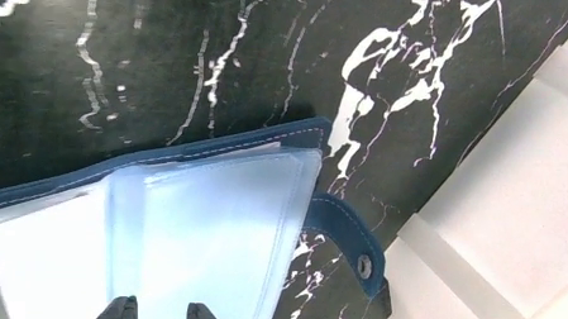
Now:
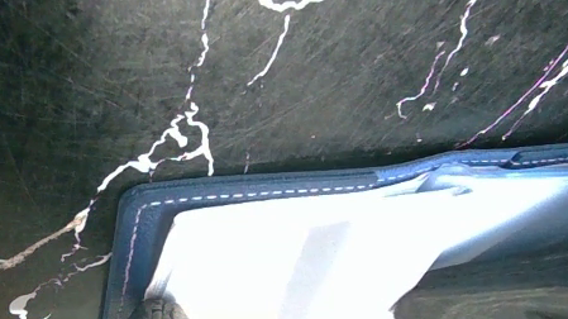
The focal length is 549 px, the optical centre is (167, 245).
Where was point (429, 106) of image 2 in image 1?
[113, 116]
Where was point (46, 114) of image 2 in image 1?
out of view
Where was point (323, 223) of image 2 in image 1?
[74, 217]
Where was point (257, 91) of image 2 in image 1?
out of view
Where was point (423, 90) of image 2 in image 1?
[96, 106]
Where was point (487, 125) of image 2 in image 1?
[185, 120]
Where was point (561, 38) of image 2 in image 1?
[187, 51]
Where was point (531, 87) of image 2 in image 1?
[198, 87]
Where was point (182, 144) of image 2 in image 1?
out of view
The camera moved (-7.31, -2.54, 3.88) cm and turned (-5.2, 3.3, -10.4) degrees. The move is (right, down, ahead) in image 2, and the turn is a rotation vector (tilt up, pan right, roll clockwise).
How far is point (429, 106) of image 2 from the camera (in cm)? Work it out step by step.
Match in image 1: (113, 116)
Lens distortion: small
Without the rotation = (113, 116) rotated by (5.2, -3.3, 10.4) degrees = (109, 50)
Parallax in x = 109 − 429 = -320 px
Pixels from centre = 109 − 167 = -58 px
Depth = (focal length × move right − pixels from centre × move ahead) ÷ parallax = (549 × (-7.31) − (-58) × 3.88) ÷ (-320) = (-4013.19 − (-225.04)) ÷ (-320) = -3788.15 ÷ (-320) = 11.8 cm
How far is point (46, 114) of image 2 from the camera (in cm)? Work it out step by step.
Match in image 1: out of view, so can't triangulate
Depth by eye ≈ 8.8 cm
